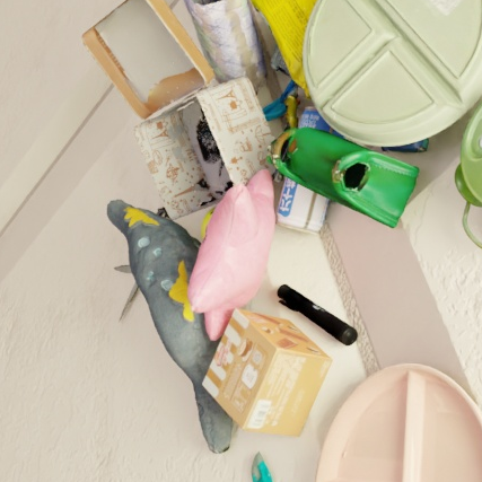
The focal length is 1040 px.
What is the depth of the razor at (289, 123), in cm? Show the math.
Edges: (287, 84), (283, 178)
Real span across the line of sight ≈ 10.7 cm
Apparent span = √((287 - 283)² + (178 - 84)²) = 94 px
Depth = focal length · real span / apparent span = 1040 · 10.7 / 94 = 118.4 cm
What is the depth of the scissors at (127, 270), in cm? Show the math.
Edges: (141, 209), (120, 320)
Real span across the line of sight ≈ 15.4 cm
Apparent span = √((141 - 120)² + (320 - 209)²) = 113 px
Depth = focal length · real span / apparent span = 1040 · 15.4 / 113 = 141.7 cm
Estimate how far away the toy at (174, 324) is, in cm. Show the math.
Edges: (163, 215), (209, 449)
Real span across the line of sight ≈ 27.9 cm
Apparent span = √((209 - 163)² + (449 - 215)²) = 238 px
Depth = focal length · real span / apparent span = 1040 · 27.9 / 238 = 121.9 cm
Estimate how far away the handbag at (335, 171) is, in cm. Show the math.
Edges: (275, 140), (408, 200)
Real span across the line of sight ≈ 14.7 cm
Apparent span = √((408 - 275)² + (200 - 140)²) = 146 px
Depth = focal length · real span / apparent span = 1040 · 14.7 / 146 = 104.7 cm
